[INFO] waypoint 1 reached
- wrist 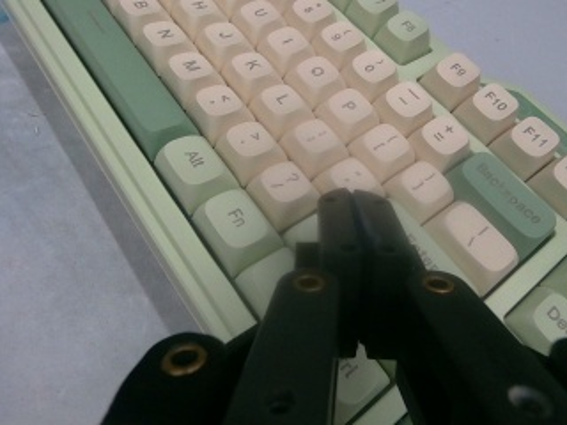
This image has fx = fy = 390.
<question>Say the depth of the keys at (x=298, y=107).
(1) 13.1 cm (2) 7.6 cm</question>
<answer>(1) 13.1 cm</answer>
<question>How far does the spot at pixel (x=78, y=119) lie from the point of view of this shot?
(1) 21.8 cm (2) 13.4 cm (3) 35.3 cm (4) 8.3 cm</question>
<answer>(2) 13.4 cm</answer>
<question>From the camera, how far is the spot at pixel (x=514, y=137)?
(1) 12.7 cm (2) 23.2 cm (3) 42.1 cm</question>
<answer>(1) 12.7 cm</answer>
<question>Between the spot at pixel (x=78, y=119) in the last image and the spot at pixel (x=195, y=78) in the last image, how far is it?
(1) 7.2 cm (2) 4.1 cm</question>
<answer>(2) 4.1 cm</answer>
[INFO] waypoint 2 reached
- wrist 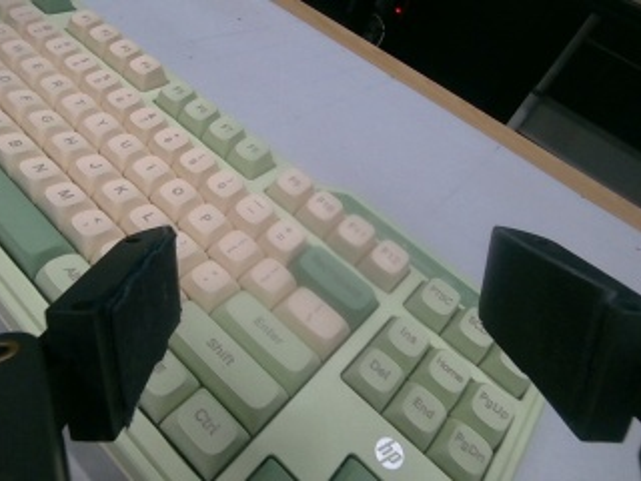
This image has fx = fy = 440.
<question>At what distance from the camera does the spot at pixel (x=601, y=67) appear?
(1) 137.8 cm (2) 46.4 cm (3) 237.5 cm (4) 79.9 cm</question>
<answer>(1) 137.8 cm</answer>
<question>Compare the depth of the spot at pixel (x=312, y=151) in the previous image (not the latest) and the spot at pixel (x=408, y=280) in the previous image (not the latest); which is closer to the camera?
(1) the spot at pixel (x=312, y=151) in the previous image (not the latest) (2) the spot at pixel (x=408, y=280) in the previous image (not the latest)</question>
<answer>(2) the spot at pixel (x=408, y=280) in the previous image (not the latest)</answer>
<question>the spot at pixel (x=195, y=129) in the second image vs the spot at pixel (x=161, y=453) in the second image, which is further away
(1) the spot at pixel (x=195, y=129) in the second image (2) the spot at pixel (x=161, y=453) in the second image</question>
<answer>(1) the spot at pixel (x=195, y=129) in the second image</answer>
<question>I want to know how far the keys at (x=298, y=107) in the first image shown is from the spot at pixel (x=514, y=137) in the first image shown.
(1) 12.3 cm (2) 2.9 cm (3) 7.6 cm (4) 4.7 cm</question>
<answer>(3) 7.6 cm</answer>
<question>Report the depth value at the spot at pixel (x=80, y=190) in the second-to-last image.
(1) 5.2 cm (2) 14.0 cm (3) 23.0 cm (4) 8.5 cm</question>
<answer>(2) 14.0 cm</answer>
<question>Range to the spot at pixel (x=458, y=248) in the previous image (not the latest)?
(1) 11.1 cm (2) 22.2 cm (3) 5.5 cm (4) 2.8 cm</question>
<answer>(1) 11.1 cm</answer>
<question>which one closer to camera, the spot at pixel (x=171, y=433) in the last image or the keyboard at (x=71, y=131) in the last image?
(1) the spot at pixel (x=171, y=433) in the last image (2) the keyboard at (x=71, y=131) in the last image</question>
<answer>(1) the spot at pixel (x=171, y=433) in the last image</answer>
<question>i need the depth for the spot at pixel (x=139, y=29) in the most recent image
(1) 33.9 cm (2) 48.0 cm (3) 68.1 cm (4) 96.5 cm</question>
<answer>(1) 33.9 cm</answer>
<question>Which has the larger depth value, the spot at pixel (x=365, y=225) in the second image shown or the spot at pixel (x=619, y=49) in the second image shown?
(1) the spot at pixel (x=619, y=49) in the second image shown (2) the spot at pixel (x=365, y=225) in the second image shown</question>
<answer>(1) the spot at pixel (x=619, y=49) in the second image shown</answer>
